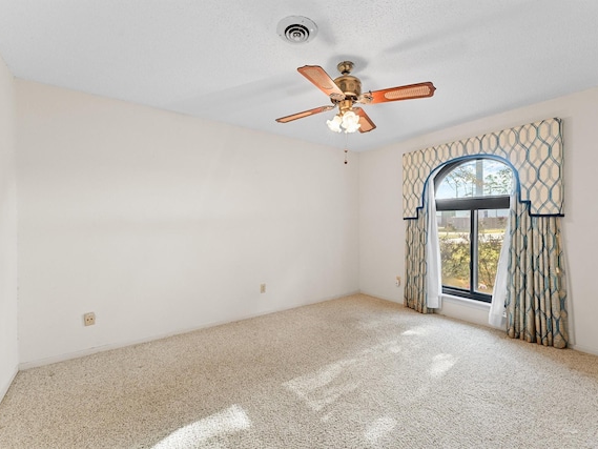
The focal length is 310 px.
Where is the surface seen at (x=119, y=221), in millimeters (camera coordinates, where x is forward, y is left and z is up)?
(2861, 1635, 31)

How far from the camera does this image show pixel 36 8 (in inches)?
64.9

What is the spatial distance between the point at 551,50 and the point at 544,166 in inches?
45.1

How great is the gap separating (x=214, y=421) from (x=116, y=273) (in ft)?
5.65

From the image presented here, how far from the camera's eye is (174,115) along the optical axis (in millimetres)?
3133

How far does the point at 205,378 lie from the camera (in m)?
2.28

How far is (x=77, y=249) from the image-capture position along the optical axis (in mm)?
2669

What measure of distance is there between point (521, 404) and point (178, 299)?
2950 millimetres

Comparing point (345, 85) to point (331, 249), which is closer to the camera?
point (345, 85)

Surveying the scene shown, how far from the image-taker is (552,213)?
2.66 metres

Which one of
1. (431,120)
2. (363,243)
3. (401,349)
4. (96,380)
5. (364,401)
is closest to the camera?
(364,401)

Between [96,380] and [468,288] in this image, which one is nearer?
[96,380]

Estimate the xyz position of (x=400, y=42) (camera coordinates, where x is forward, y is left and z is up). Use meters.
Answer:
(1.86, -0.63, 1.12)

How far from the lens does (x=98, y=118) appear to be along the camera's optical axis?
2.74 metres

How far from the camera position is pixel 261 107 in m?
2.97

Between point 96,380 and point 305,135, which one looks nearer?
point 96,380

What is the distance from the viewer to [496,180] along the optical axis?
10.9 feet

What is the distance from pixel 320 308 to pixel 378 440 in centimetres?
239

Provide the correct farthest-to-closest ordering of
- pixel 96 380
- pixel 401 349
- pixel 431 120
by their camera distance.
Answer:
pixel 431 120 > pixel 401 349 > pixel 96 380

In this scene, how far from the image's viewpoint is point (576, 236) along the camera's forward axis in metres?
2.58

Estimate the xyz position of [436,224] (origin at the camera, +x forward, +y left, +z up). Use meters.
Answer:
(3.75, -1.72, 0.00)

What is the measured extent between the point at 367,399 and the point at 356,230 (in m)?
2.98

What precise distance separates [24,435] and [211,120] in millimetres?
2849
